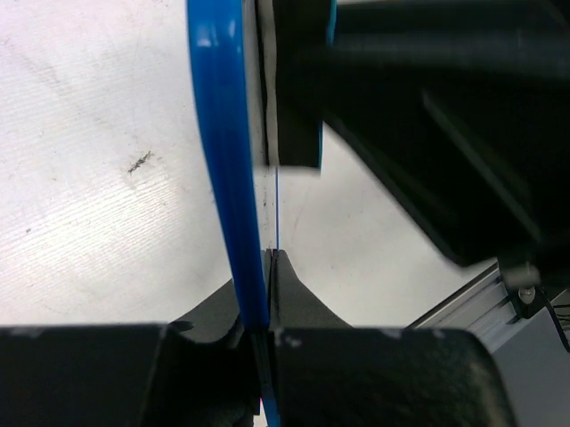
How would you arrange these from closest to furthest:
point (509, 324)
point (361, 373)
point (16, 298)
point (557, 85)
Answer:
point (361, 373) < point (557, 85) < point (16, 298) < point (509, 324)

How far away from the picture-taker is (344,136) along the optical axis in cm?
10.3

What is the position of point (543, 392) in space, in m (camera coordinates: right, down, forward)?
(0.346, 0.233, 0.460)

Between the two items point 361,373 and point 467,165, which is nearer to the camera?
point 361,373

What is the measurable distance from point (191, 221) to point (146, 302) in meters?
0.084

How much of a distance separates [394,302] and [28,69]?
1.413ft

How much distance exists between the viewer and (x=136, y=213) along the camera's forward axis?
32.4 cm

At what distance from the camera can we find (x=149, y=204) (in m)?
0.328

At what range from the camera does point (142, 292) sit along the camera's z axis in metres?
0.320

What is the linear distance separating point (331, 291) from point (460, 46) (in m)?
0.322

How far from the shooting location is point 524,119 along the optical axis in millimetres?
83

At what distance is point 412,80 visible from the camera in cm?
8.6

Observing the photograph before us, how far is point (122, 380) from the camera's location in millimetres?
29

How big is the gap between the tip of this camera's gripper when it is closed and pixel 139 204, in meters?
0.220

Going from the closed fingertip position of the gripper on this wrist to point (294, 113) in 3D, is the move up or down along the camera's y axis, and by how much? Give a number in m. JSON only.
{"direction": "up", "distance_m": 0.048}

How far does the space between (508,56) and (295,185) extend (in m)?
0.301

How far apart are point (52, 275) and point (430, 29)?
32.9cm

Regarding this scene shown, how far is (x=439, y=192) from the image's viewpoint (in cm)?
10.3

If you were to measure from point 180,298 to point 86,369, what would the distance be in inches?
12.46

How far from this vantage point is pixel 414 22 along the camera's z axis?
0.105m

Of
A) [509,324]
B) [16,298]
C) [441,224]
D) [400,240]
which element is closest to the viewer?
[441,224]

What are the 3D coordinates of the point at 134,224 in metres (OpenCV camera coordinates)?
(-0.137, 0.007, 0.322)

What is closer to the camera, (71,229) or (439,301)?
(71,229)

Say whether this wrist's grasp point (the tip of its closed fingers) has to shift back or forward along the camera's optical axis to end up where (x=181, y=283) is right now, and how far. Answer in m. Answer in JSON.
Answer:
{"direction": "forward", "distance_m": 0.182}

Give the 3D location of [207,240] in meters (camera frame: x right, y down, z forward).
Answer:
(-0.074, 0.023, 0.341)

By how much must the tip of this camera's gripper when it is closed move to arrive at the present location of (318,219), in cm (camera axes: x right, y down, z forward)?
(4.3, -1.5, 23.0)

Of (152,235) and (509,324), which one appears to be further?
(509,324)
